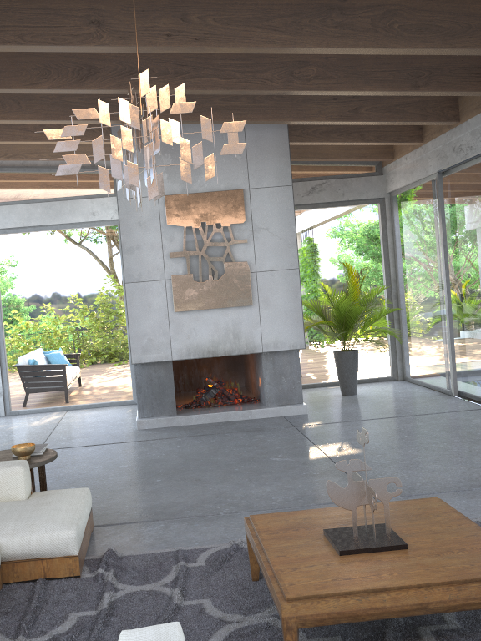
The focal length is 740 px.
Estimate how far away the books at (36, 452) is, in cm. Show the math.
Edges: (13, 454), (46, 449)
Physical size: about 24.9 cm
Size in pixels = sqrt((46 - 13)^2 + (454 - 449)^2) = 33 px
Depth = focal length * physical size / size in pixels = 740 * 24.9 / 33 = 558.4 cm
